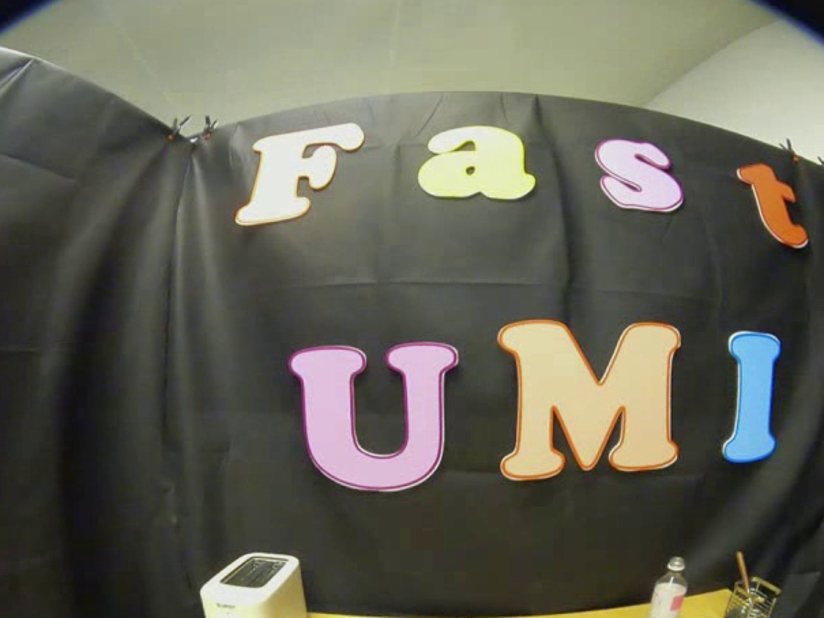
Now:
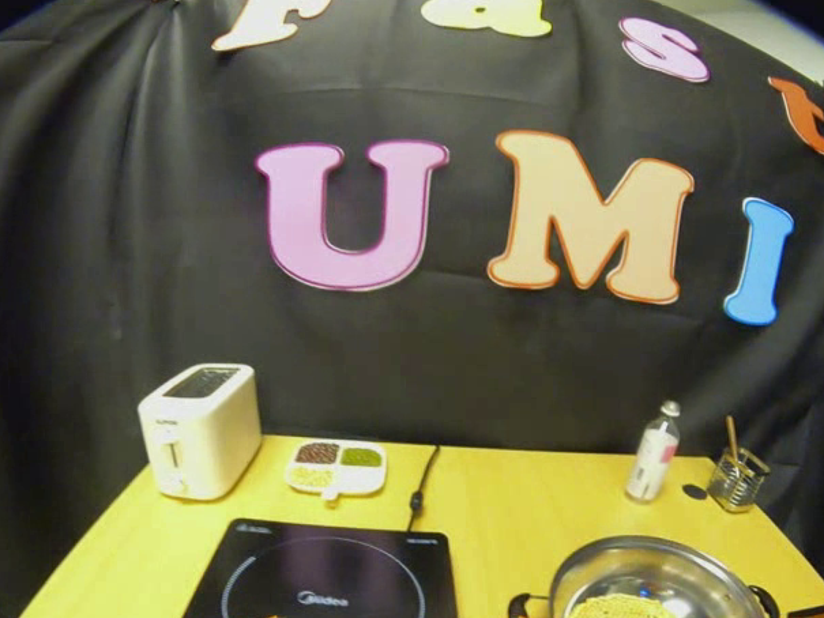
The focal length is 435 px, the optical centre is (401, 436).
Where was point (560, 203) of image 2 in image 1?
[560, 392]
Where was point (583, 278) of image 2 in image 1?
[587, 460]
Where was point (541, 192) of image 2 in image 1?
[542, 385]
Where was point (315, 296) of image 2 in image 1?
[351, 495]
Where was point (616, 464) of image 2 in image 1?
[633, 615]
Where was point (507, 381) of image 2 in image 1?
[527, 557]
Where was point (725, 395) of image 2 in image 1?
[732, 533]
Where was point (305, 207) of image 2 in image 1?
[336, 412]
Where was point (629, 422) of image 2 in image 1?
[642, 576]
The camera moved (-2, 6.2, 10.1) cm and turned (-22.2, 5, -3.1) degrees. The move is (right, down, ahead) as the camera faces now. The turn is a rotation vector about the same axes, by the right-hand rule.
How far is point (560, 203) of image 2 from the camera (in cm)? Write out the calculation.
In image 1: (560, 392)
Lens distortion: too large to triangulate
Depth ≈ 53.6 cm
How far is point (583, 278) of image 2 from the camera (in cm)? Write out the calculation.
In image 1: (587, 460)
Lens distortion: too large to triangulate
Depth ≈ 60.0 cm
